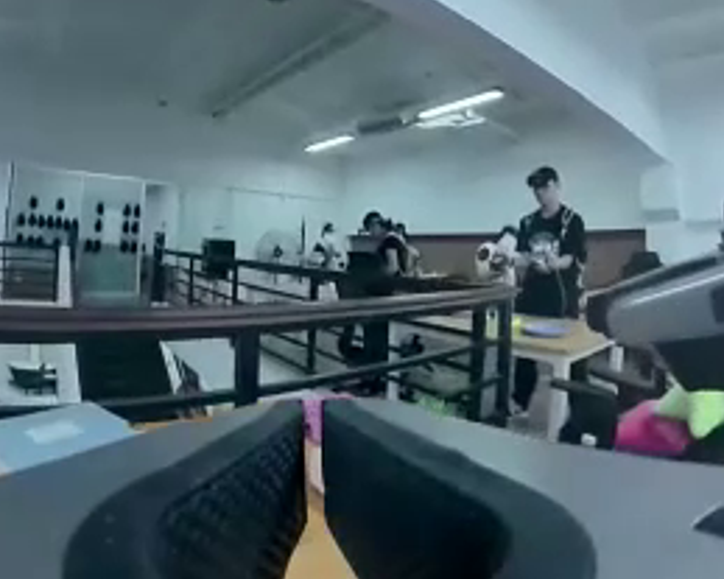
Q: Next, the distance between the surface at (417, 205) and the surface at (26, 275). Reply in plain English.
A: The estimated distance from the surface at (26, 275) to the surface at (417, 205) is 576.9 centimeters.
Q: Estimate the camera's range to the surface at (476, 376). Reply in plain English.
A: In this image, the depth of the surface at (476, 376) is roughly 203.2 centimeters.
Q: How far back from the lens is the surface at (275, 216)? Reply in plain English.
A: In this image, the depth of the surface at (275, 216) is roughly 580.5 centimeters.
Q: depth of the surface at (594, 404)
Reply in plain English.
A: The range from the camera to the surface at (594, 404) is 143.4 centimeters.
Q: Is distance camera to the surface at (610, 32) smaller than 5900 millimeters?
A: Yes
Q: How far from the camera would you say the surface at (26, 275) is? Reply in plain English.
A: The surface at (26, 275) is at a depth of 495.1 centimeters.
